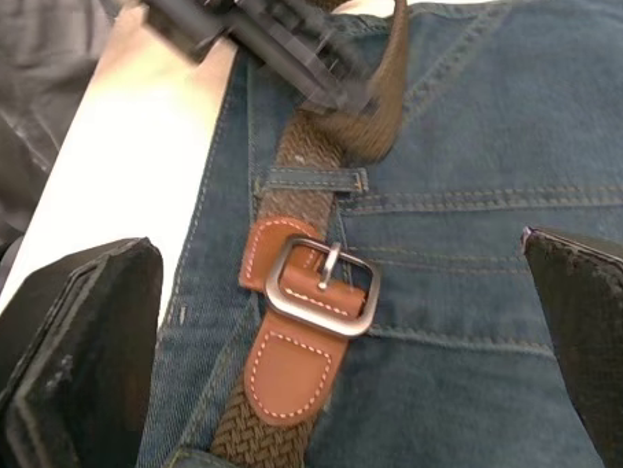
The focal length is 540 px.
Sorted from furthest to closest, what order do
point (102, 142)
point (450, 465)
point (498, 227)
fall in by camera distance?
point (102, 142), point (498, 227), point (450, 465)

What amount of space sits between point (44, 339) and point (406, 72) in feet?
0.773

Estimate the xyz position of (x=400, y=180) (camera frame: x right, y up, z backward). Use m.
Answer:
(0.039, 0.024, -0.240)

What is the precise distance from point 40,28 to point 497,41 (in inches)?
22.50

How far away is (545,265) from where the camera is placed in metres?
0.095

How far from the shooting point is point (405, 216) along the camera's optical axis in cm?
23.2

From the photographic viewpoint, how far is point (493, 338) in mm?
195

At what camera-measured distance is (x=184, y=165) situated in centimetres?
26.3

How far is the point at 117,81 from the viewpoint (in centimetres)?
30.9

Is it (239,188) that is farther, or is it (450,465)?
(239,188)

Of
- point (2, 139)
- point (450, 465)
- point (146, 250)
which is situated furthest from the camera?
point (2, 139)

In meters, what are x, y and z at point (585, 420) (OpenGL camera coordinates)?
(0.042, -0.029, -0.082)

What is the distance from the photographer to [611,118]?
24.0 centimetres

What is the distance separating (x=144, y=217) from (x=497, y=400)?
0.168m

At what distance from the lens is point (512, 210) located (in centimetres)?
22.6

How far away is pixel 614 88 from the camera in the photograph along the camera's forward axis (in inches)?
9.71

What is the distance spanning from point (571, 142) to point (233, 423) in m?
0.185

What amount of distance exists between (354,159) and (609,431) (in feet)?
0.572

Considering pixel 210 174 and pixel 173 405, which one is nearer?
pixel 173 405

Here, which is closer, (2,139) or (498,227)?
(498,227)

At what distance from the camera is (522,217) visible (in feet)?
0.729

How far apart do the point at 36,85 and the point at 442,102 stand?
585 mm

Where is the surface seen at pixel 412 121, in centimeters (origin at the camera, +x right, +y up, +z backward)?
(4.7, 5.3, -25.3)
